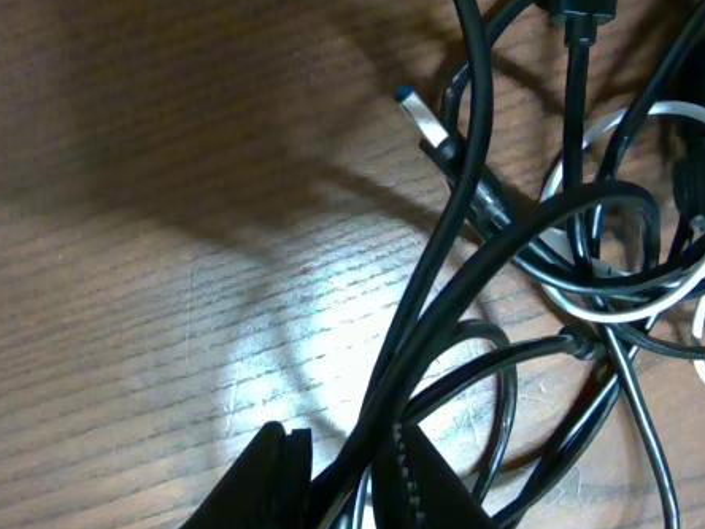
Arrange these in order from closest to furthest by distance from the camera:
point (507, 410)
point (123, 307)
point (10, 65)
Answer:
point (10, 65) → point (123, 307) → point (507, 410)

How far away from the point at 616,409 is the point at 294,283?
0.388 feet

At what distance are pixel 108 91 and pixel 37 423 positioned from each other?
9.3 centimetres

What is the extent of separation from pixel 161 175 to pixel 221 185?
0.015 m

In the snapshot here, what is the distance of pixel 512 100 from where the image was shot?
0.138 meters

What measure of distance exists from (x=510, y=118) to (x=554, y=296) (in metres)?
0.052

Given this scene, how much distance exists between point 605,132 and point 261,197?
0.318 feet

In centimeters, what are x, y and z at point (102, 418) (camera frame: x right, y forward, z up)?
(-7.1, 14.3, -4.4)

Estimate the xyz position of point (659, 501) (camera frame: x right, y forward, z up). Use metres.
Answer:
(0.113, 0.190, -0.087)

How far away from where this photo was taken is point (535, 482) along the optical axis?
0.567 ft

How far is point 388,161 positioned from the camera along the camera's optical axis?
0.449 feet

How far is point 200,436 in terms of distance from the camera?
150mm

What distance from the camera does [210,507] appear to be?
64 millimetres

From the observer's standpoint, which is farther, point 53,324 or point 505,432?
point 505,432

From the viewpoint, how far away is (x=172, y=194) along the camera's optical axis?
13.0 cm

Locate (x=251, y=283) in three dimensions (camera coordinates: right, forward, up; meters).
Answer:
(-0.027, 0.140, -0.005)

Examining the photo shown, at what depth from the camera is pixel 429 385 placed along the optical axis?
0.505 ft

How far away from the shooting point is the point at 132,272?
0.438ft

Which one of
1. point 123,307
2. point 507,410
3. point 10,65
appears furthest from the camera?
point 507,410

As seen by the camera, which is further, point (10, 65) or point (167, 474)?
point (167, 474)

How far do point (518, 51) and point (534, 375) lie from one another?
9.6 cm

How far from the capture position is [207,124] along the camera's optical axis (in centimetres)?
12.6
